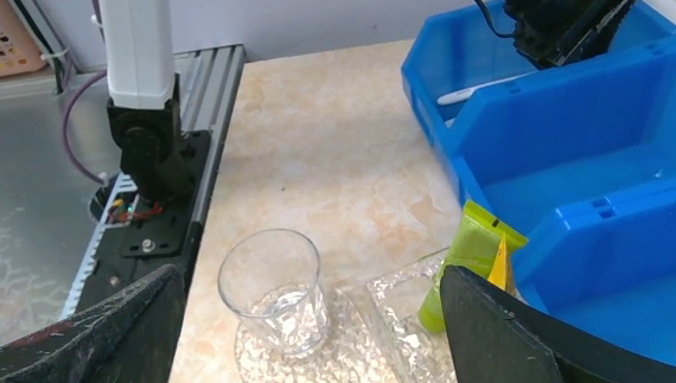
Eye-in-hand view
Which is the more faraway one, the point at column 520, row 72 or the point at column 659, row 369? point at column 520, row 72
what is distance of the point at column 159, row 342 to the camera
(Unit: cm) 12.3
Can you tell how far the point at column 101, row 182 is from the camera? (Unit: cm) 64.7
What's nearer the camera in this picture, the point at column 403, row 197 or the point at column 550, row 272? point at column 550, row 272
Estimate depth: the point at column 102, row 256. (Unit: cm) 55.8
